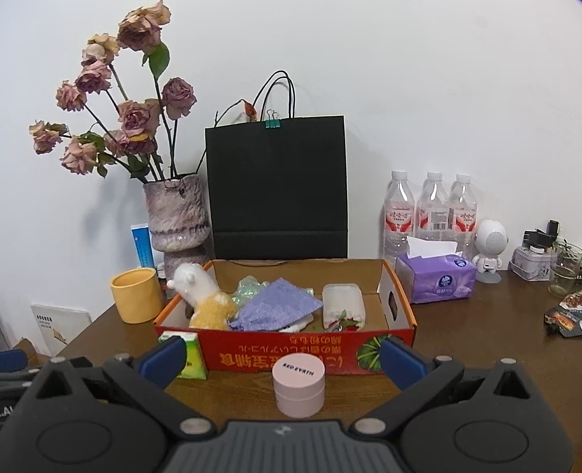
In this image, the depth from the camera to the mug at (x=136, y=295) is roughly 47.2 centimeters.
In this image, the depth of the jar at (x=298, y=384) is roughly 26.7 centimeters.
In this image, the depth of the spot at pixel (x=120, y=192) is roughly 69.9 centimeters.
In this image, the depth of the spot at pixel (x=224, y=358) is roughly 35.0 centimeters.
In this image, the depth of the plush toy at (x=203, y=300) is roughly 41.6 centimeters.
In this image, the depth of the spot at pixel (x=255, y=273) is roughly 55.7 centimeters.
